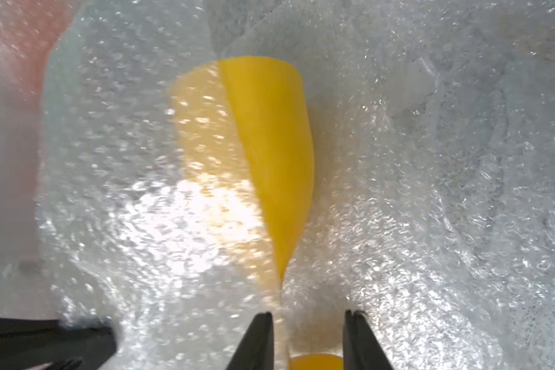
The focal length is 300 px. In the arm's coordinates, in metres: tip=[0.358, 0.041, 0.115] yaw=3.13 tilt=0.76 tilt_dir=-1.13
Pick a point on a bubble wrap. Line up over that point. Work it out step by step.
Bubble wrap: pixel (517, 215)
Where the gripper would land: (365, 278)
Offset right in the image ≈ 0.087 m
Offset up in the image ≈ 0.037 m
Image right, in the arm's axes = (cos(yaw), sin(yaw)) = (cos(3.13), sin(3.13)) = (-1.000, 0.012)
Image up, in the arm's axes = (-sin(yaw), cos(yaw)) = (-0.012, -1.000)
Move = offset right × image right + offset up × image up = 0.087 × (-1.000, 0.012) + 0.037 × (-0.012, -1.000) = (-0.087, -0.036) m
Goal = tip + move = (0.358, 0.041) + (-0.087, -0.036) = (0.271, 0.005) m
Distance to move = √((-0.087)² + (-0.036)²) = 0.094 m
Lined up already (within 0.02 m)? 0.094 ≥ 0.02, so no
